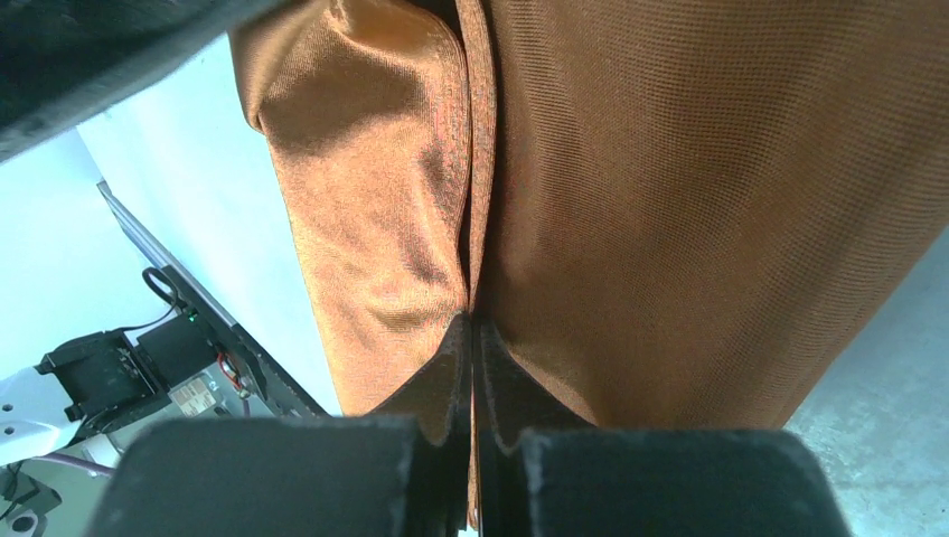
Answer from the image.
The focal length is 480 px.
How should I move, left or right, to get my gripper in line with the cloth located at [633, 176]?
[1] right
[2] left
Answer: 1
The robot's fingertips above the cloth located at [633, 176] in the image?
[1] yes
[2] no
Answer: 2
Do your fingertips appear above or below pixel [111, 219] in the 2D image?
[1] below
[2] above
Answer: 1
